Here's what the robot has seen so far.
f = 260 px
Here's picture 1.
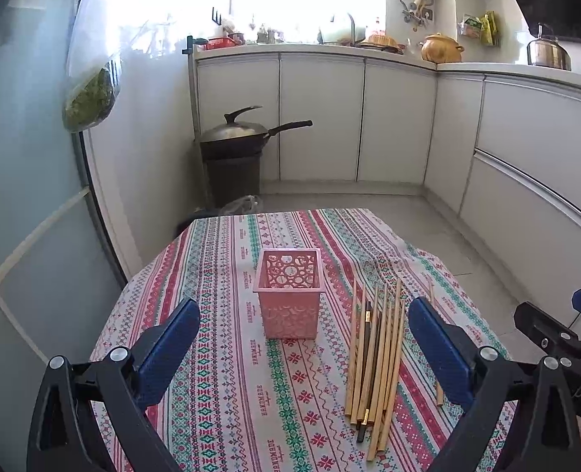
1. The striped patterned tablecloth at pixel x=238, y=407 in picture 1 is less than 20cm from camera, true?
No.
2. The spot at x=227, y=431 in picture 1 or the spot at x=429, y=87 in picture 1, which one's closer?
The spot at x=227, y=431 in picture 1, I think.
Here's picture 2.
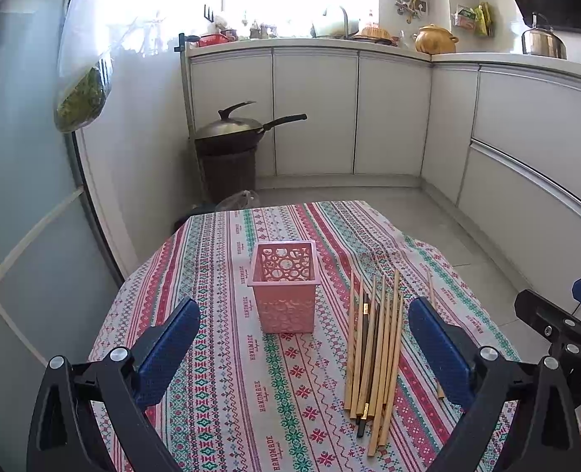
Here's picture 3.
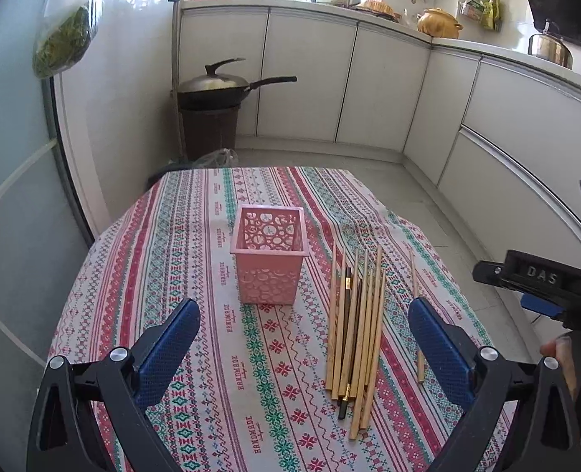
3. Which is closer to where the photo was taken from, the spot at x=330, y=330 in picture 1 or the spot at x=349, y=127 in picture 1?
The nearer one is the spot at x=330, y=330 in picture 1.
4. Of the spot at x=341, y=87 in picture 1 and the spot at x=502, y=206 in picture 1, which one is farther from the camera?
The spot at x=341, y=87 in picture 1, I'd say.
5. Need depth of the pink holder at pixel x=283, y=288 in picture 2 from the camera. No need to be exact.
The camera is 27cm from the pink holder at pixel x=283, y=288 in picture 2.
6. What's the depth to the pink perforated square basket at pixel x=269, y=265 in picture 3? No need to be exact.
It's 26cm away.
